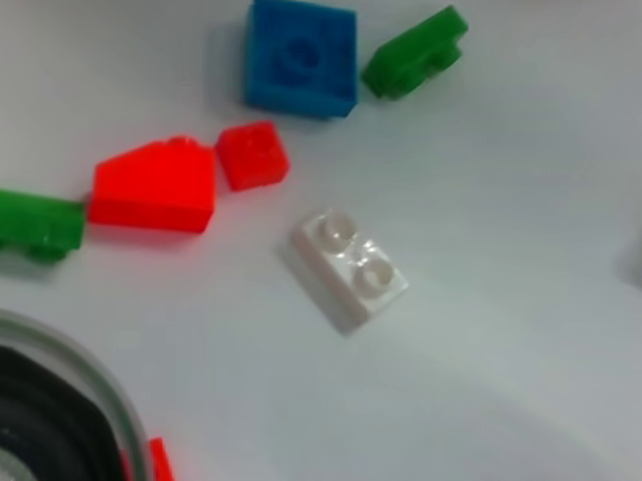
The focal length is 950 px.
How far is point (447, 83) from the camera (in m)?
0.297
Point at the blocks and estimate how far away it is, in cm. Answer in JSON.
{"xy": [302, 53], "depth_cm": 27.7}
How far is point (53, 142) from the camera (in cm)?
25.7
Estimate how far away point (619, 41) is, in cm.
32.0
